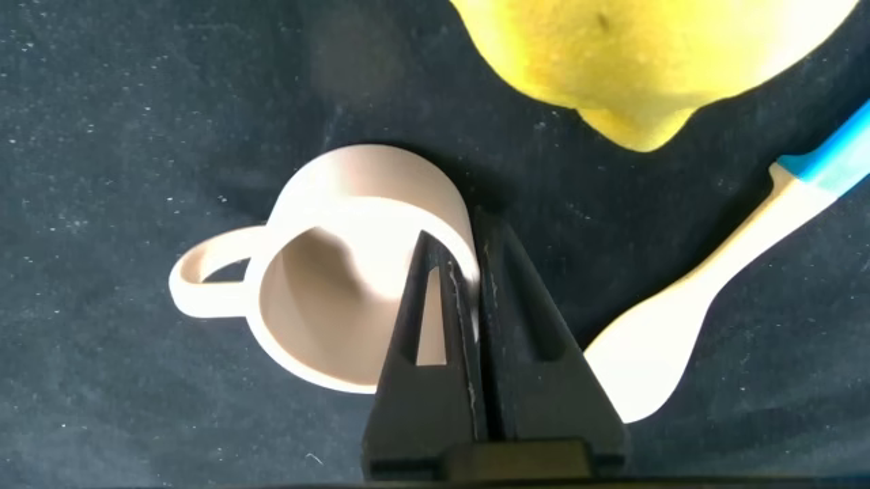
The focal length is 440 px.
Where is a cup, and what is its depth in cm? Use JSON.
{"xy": [370, 196], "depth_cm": 9.7}
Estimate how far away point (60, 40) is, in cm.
10.3
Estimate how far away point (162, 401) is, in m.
0.172
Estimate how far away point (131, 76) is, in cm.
10.7
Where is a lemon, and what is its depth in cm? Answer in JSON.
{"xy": [627, 60], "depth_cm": 5.7}
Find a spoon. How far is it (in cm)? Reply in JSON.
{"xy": [639, 353], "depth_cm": 15.3}
